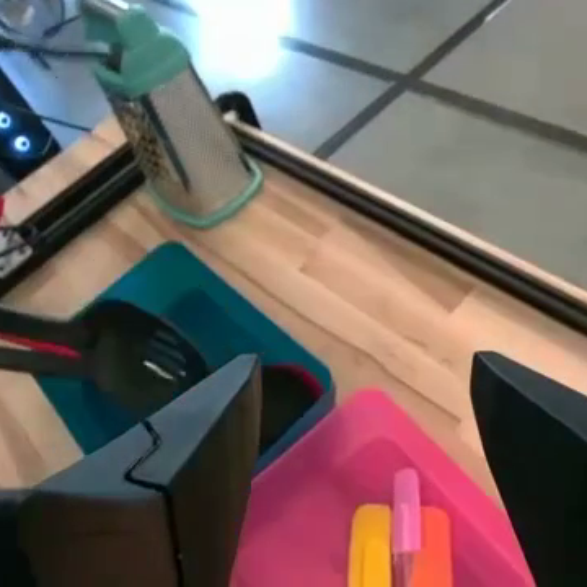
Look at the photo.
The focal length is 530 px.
**Question:** Robot, how far forward along the gripper's axis is the pink tray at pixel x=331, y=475 from your fingertips? No need to be exact. Answer in a sentence.
**Answer:** The axial distance from the jaws to the pink tray is 26 centimeters.

**Question:** Say the move that gets the fingers lined up with the pink tray. No need to be exact. Answer in a sentence.
**Answer:** The lateral and vertical move bringing the gripper in line with the pink tray is 1 centimeter to the left and 24 centimeters down.

